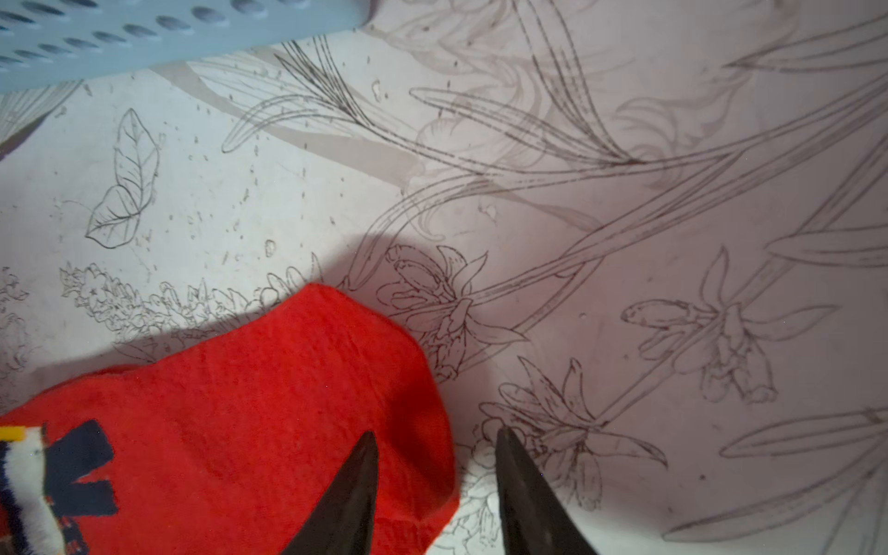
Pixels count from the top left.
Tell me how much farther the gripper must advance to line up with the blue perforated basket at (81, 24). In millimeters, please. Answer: Approx. 59mm
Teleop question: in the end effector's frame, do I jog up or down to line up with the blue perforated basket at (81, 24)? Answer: Up
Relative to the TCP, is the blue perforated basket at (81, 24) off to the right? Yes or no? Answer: No
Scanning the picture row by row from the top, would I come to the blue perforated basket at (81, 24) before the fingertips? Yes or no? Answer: Yes
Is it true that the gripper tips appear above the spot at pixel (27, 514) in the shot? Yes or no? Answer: Yes
